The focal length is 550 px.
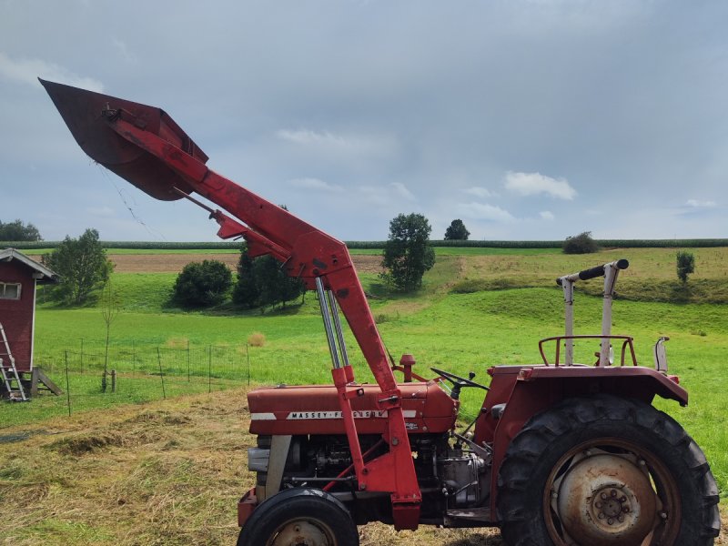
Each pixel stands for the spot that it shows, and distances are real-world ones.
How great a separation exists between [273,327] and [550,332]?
1844 cm

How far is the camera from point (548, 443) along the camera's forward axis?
3549mm

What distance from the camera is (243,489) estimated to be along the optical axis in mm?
6164

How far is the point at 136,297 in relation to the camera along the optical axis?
5562 centimetres

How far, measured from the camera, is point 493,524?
12.8ft

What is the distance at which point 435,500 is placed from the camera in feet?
13.4

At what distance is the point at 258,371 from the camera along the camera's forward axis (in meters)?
18.2

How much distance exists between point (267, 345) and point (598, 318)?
875 inches

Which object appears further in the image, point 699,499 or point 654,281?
point 654,281

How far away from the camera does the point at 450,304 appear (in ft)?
153

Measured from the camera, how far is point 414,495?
3.71 meters

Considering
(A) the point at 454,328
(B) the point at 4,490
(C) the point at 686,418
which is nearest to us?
(B) the point at 4,490

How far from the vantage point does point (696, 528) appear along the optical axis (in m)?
3.49

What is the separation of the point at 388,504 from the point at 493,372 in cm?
149

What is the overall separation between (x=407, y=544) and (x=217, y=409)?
25.2 ft

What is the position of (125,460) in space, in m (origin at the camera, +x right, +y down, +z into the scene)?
(-3.26, 2.56, 7.52)

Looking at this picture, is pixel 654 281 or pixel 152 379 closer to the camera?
pixel 152 379

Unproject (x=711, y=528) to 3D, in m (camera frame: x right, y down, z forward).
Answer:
(2.20, 1.61, 3.48)

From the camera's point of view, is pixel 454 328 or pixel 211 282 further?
pixel 211 282

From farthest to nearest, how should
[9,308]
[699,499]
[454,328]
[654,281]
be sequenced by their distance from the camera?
[654,281] → [454,328] → [9,308] → [699,499]

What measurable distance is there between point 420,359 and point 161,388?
10020 mm

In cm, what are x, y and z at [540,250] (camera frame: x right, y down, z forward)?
(2319, -292, 7219)

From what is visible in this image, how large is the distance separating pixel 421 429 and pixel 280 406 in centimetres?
106
